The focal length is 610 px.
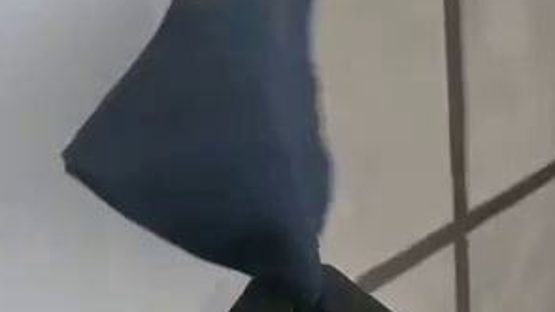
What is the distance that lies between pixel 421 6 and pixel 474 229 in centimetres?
75.9

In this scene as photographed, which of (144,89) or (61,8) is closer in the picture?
(144,89)

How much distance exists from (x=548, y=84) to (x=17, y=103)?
2.214 meters

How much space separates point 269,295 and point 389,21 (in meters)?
1.553

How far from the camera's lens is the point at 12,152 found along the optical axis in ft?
0.643

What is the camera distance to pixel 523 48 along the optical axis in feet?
6.634

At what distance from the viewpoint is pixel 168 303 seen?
24.5cm

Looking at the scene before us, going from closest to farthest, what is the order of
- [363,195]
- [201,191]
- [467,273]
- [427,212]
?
1. [201,191]
2. [363,195]
3. [427,212]
4. [467,273]

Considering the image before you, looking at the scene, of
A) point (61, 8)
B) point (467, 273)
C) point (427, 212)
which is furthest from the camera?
point (467, 273)

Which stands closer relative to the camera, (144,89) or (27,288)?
(144,89)

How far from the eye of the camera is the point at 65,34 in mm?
202

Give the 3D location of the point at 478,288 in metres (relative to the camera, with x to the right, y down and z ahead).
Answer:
(0.666, 0.443, 2.083)

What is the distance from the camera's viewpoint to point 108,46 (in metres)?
0.213

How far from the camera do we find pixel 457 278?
1.983m

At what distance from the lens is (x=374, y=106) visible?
1.587 meters

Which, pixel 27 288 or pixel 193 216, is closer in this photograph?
pixel 193 216

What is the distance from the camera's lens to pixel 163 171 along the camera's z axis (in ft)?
0.336

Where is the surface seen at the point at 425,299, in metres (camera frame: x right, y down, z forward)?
(0.446, 0.436, 1.883)

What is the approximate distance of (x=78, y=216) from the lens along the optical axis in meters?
0.214

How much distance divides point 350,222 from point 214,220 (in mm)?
1507

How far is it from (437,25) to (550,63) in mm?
662

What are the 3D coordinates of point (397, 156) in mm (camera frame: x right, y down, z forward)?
(317, 2, 1677)

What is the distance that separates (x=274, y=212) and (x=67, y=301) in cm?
14.3
